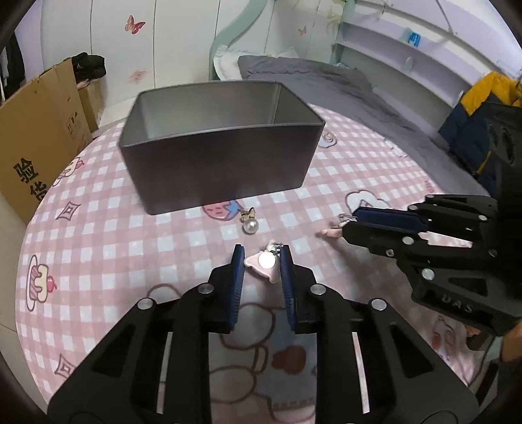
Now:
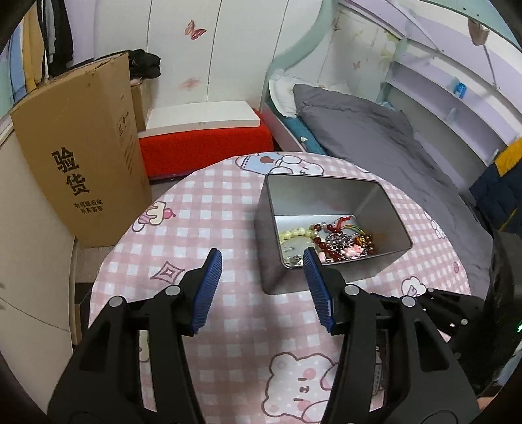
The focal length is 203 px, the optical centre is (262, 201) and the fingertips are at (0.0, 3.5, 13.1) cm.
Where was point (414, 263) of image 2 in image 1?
[363, 176]
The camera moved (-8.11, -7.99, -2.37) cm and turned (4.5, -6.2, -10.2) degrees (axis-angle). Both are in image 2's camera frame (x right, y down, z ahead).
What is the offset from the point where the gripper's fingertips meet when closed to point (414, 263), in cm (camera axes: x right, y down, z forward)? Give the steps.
Same point in image 1: (363, 176)
Lens distortion: too large to triangulate
Estimated depth ≈ 22.1 cm
Right of the camera ≈ 22.0 cm
Down from the camera ≈ 9.1 cm
From the fingertips = (right, down, depth) − fingertips = (22.0, 9.1, 22.1) − (0.0, 3.5, 13.1) = (22.0, 5.6, 9.0) cm
If I closed now, would that point be between the fingertips? no
